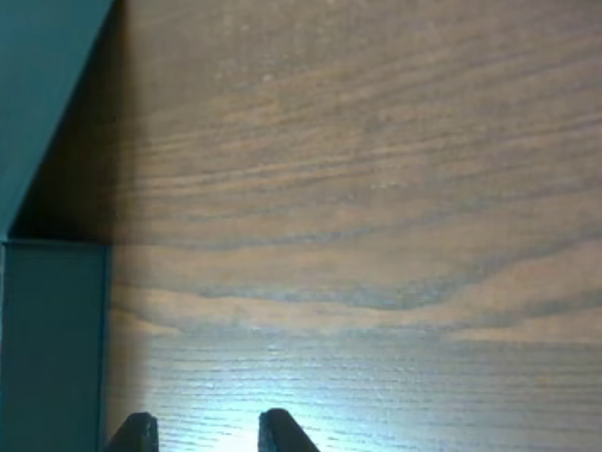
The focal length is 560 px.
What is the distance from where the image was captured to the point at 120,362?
1.032 feet

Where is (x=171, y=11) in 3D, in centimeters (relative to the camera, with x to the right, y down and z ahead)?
(-7.5, -12.5, 31.7)

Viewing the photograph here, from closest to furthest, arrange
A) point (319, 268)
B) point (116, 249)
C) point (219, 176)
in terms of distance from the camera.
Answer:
point (319, 268)
point (219, 176)
point (116, 249)

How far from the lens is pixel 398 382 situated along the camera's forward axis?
0.865 feet

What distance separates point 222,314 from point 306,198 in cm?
7.6

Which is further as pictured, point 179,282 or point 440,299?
point 179,282

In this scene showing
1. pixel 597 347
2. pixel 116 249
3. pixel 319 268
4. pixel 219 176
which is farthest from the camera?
pixel 116 249

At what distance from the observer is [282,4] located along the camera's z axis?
0.29 m

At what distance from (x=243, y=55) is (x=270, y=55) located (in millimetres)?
16

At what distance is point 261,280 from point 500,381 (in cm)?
11.7

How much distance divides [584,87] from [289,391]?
185 mm

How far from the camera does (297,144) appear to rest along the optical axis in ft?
0.94

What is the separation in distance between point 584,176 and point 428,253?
0.07 meters

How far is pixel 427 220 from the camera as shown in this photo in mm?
264

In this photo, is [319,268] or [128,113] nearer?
[319,268]

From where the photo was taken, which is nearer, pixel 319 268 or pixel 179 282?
pixel 319 268

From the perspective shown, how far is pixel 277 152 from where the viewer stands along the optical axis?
0.29m

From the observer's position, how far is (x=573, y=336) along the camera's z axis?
0.798ft

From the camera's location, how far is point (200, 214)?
30.3cm

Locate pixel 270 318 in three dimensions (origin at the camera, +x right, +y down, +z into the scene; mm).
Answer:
(-17, 48, 286)

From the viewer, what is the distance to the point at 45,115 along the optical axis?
0.923ft

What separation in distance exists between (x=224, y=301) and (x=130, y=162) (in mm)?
102

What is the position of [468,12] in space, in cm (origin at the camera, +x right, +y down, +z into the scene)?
(7.2, -9.4, 26.4)
